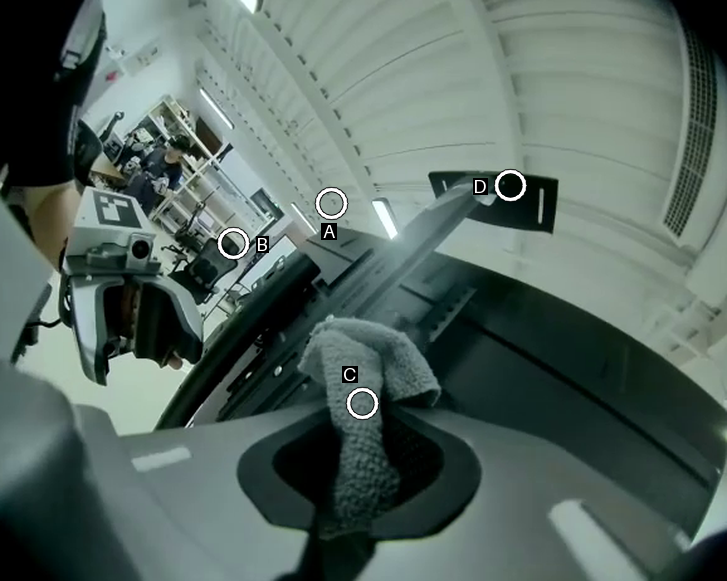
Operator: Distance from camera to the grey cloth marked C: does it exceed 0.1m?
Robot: No
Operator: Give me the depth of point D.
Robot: 0.25m
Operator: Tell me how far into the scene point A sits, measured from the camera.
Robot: 3.64m
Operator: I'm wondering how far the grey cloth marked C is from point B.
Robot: 2.85m
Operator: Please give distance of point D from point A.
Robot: 3.85m
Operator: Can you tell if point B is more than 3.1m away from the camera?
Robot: No
